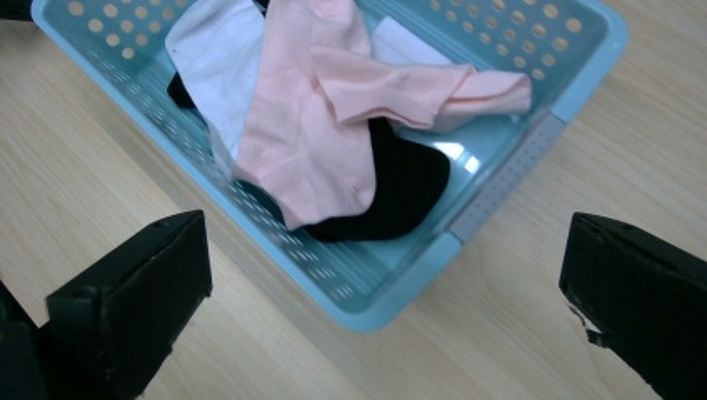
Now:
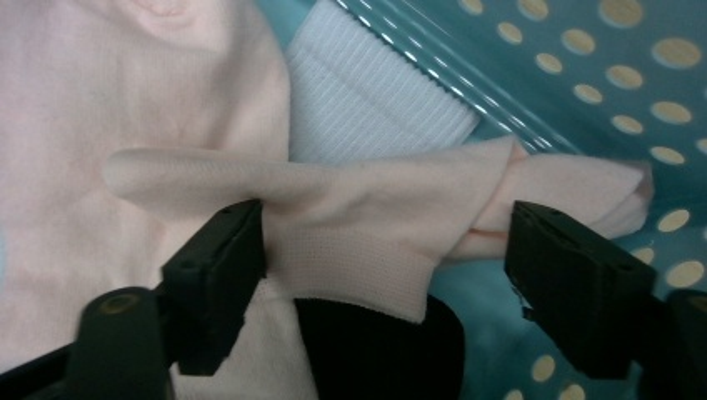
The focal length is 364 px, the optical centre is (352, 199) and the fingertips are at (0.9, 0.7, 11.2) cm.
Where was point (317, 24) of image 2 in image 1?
[383, 26]
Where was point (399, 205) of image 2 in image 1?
[421, 83]
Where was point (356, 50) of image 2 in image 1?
[400, 36]
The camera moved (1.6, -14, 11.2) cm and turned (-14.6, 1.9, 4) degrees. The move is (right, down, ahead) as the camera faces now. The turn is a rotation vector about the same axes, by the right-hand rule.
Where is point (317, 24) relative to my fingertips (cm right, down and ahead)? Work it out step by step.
Match in image 1: (383, 26)
Lens distortion: small
With the camera's turn undone = (383, 26) rotated by (14.6, -1.9, -4) degrees = (357, -108)
Disparity in y = -108 - 24 = -132 px
Pixels from centre = -108 - 199 = -307 px
Depth = (focal length * move down - pixels from centre * move ahead) / disparity = (364 * (-14) - (-307) * 11.2) / (-132) = (-5096 - (-3438.4)) / (-132) = -1657.6 / (-132) = 12.6 cm
Right of the camera = (x - centre x) * depth / focal length = (317 - 352) * 12.6 / 364 = -1.2 cm
Down from the camera = (y - centre y) * depth / focal length = (24 - 199) * 12.6 / 364 = -6.1 cm
Offset = (right, down, depth) - fingertips = (-1.2, -6.1, 12.6) - (0.9, 0.7, 11.2) = (-2.1, -6.8, 1.4) cm
Between the fingers? no
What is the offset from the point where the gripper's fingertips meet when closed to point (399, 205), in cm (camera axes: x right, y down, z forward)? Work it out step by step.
Match in image 1: (421, 83)
Lens distortion: small
With the camera's turn undone = (421, 83) rotated by (14.6, -1.9, -4) degrees = (404, -35)
Disparity in y = -35 - 205 = -240 px
Pixels from centre = -35 - 199 = -234 px
Depth = (focal length * move down - pixels from centre * move ahead) / disparity = (364 * (-14) - (-234) * 11.2) / (-240) = (-5096 - (-2620.8)) / (-240) = -2475.2 / (-240) = 10.3 cm
Right of the camera = (x - centre x) * depth / focal length = (399 - 352) * 10.3 / 364 = 1.3 cm
Down from the camera = (y - centre y) * depth / focal length = (205 - 199) * 10.3 / 364 = 0.2 cm
Offset = (right, down, depth) - fingertips = (1.3, 0.2, 10.3) - (0.9, 0.7, 11.2) = (0.4, -0.5, -0.9) cm
Between the fingers? yes
